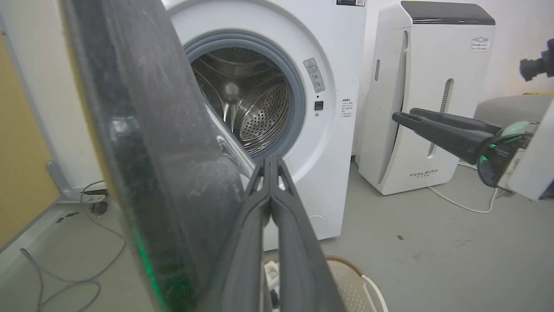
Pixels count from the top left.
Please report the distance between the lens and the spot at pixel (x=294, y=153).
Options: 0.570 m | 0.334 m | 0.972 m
0.570 m

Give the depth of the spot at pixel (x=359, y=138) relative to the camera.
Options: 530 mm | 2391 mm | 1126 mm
1126 mm

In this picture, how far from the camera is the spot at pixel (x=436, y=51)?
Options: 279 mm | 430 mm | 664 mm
664 mm

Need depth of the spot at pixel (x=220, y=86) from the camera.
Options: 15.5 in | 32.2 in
32.2 in

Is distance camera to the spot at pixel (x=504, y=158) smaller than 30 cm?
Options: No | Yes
Yes

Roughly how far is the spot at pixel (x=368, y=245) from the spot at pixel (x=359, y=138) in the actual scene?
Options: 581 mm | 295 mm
581 mm

